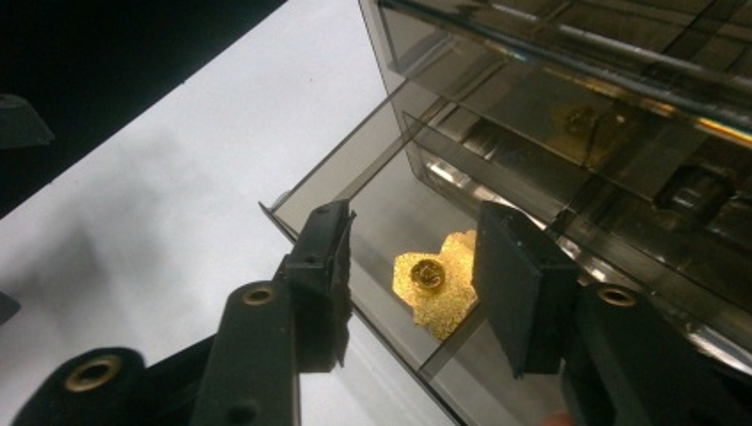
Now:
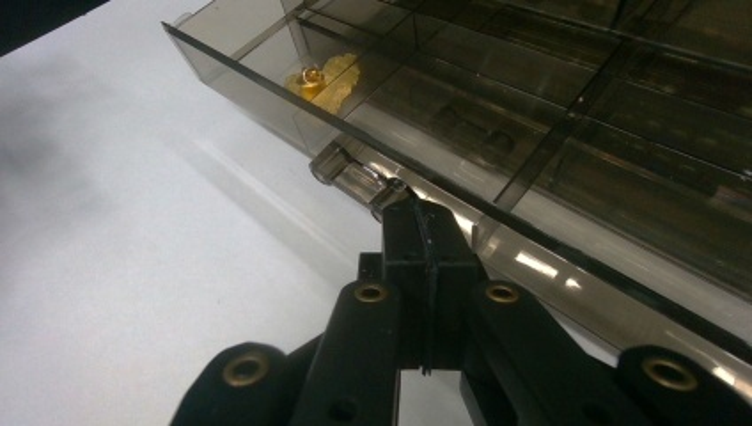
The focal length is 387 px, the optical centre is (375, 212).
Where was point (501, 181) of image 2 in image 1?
hidden
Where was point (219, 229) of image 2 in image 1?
[330, 395]
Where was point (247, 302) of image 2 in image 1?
out of view
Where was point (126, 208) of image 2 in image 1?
hidden
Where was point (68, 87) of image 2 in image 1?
[171, 176]
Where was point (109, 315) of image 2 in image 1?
out of view
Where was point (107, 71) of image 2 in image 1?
[206, 159]
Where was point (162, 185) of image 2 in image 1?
hidden
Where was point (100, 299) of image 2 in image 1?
out of view
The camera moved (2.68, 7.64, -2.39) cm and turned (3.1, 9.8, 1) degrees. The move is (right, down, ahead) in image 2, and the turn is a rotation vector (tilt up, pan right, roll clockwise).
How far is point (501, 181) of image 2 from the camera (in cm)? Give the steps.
Same point in image 1: hidden, so can't triangulate
Estimated depth ≈ 16.3 cm
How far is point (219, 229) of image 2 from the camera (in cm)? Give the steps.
Same point in image 1: (330, 395)
Lens distortion: small
Corrected for the turn = (330, 395) rotated by (-3.1, -9.8, -1) degrees = (262, 430)
Parallax in y = 430 - 229 = 201 px
Pixels from centre = 430 - 212 = 218 px
Depth = (focal length · move down - pixels from centre · move ahead) / parallax = (387 · 7.64 - 218 · (-2.39)) / 201 = (2956.68 - (-521.02)) / 201 = 3477.7 / 201 = 17.3 cm
